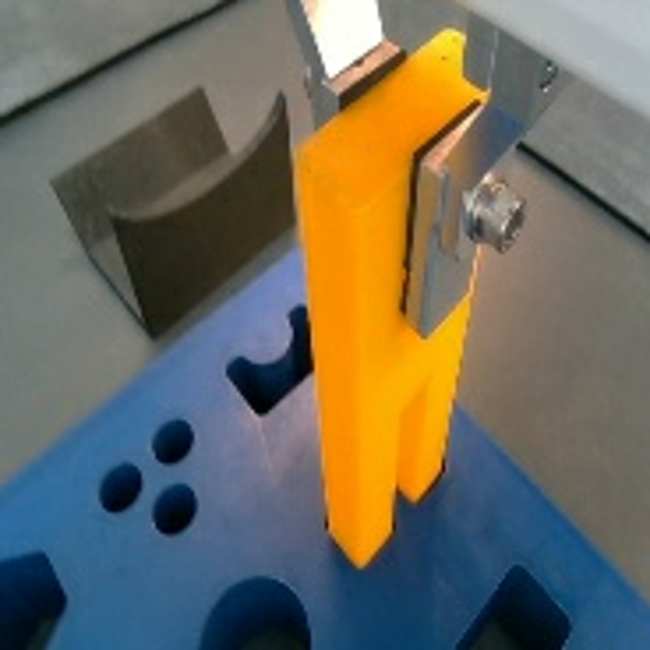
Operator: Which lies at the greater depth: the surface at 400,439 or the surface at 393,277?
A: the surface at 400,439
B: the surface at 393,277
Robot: A
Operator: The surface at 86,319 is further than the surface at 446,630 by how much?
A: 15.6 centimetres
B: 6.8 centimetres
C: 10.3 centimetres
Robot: A
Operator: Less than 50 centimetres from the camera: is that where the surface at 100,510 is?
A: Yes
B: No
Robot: A
